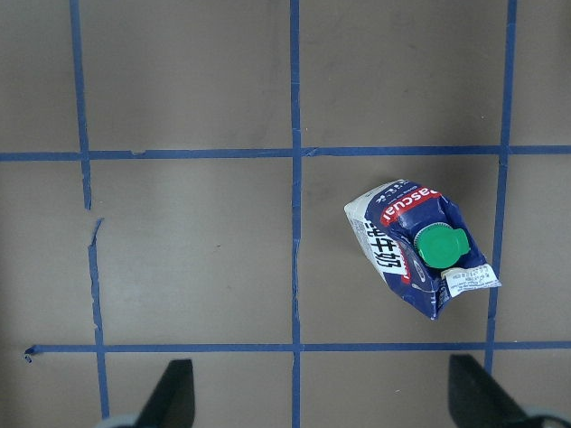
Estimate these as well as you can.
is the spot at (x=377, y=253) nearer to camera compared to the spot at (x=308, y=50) yes
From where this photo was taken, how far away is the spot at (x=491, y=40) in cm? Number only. 45.6
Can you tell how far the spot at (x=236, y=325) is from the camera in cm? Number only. 51.1
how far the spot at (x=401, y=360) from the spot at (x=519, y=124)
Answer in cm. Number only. 31.0
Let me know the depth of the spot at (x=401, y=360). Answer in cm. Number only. 51.7
